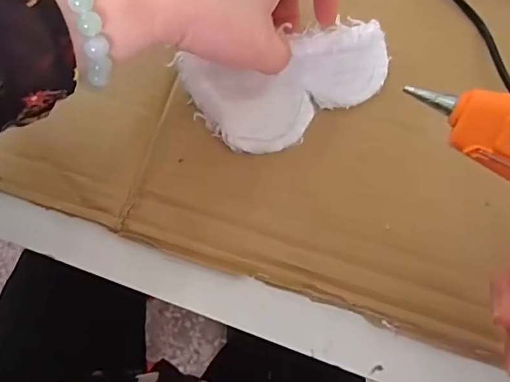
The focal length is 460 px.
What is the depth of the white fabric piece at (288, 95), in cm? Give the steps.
Edges: (191, 102), (389, 63)
Real size ~ 12.9 cm
Size in pixels = sqrt((389 - 191)**2 + (102 - 63)**2) = 202 px
Depth = focal length * real size / size in pixels = 460 * 12.9 / 202 = 29.4 cm
